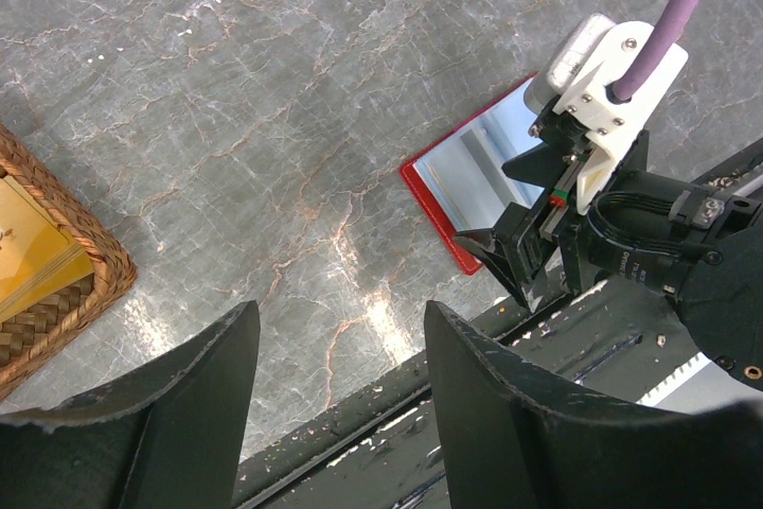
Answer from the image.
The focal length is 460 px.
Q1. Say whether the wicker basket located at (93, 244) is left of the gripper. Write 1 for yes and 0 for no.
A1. 1

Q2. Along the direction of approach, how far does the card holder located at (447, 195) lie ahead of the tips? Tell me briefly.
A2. Something like 7.3 inches.

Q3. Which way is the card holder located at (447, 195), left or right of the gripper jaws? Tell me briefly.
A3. I'd say right.

